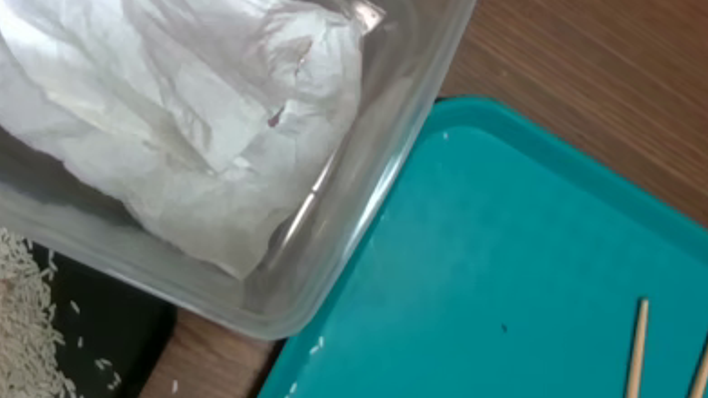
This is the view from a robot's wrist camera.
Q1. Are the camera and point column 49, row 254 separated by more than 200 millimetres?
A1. yes

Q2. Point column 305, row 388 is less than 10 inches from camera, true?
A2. no

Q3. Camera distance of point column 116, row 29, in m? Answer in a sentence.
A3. Point column 116, row 29 lies at roughly 0.252 metres from the camera.

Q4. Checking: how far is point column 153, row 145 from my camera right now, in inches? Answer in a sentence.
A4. The camera is separated from point column 153, row 145 by 11.4 inches.

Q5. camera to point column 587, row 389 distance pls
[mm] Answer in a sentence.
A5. Point column 587, row 389 sits 356 millimetres from the camera.

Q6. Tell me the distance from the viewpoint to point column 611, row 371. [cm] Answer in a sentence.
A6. From the viewpoint of this photo, point column 611, row 371 is 35.9 centimetres away.

